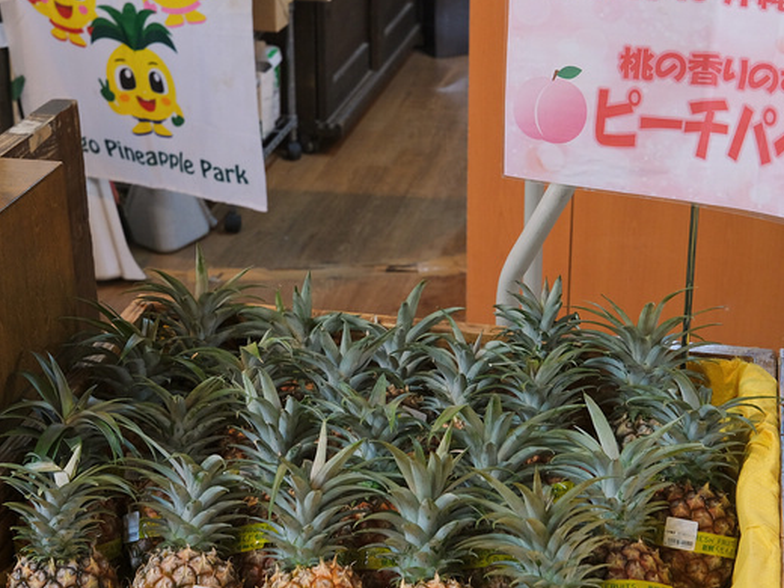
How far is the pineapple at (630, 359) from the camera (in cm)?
160.6
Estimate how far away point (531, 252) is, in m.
1.813
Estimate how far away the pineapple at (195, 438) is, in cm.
153.5
